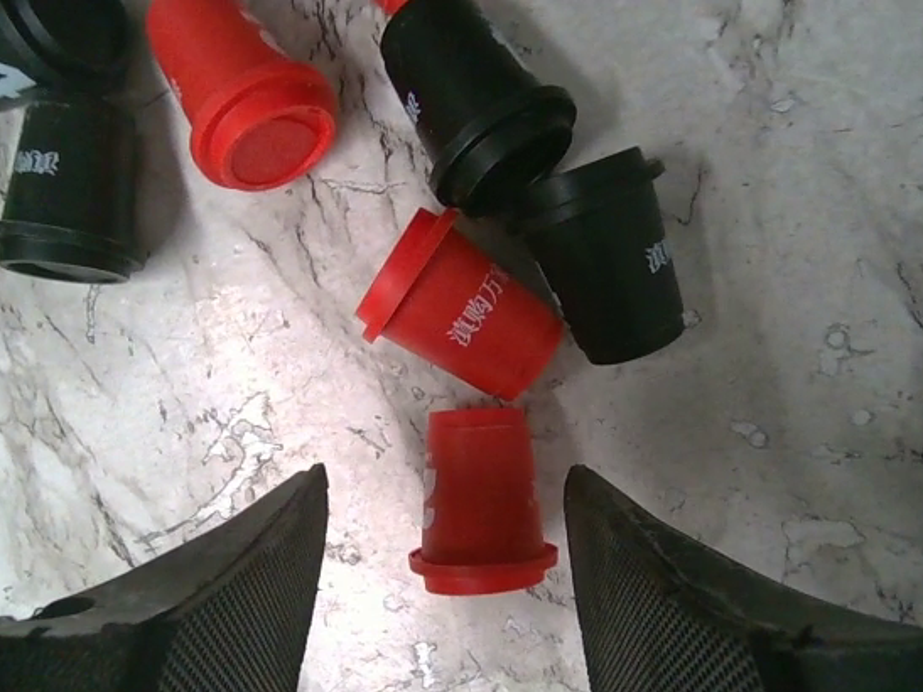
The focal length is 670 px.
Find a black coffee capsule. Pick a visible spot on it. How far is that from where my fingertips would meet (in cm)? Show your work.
Where the fingertips would meet: at (430, 489), depth ~ 14.9 cm
Black coffee capsule: at (495, 130), depth ~ 13.4 cm
Ahead = object depth - fingertip depth = 13.4 - 14.9 = -1.5 cm
Right of the fingertips ~ 1.4 cm
Down from the fingertips ~ -7.4 cm
Distance = sqrt(ahead**2 + right**2 + down**2) = sqrt((-1.5)**2 + 1.4**2 + (-7.4)**2) = 7.7 cm
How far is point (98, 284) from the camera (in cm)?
18.8
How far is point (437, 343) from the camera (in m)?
0.147
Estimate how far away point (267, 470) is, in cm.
18.9
